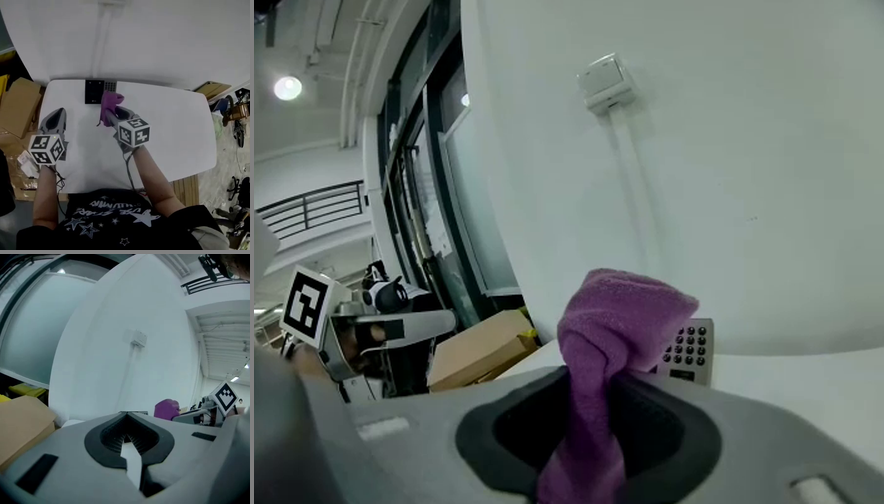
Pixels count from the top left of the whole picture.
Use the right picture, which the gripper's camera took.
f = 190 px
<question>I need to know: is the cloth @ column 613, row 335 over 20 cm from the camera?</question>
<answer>no</answer>
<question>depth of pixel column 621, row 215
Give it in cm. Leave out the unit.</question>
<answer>34.5</answer>
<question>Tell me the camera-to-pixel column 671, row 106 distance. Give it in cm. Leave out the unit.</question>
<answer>25.3</answer>
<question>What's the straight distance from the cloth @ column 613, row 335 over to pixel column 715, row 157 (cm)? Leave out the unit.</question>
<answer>31.5</answer>
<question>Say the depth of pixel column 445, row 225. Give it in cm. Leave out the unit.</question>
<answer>129.0</answer>
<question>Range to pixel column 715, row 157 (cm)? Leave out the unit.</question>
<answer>23.4</answer>
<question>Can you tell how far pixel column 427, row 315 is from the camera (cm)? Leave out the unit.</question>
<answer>16.6</answer>
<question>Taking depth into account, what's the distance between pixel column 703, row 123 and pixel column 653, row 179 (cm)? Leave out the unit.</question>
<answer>12.5</answer>
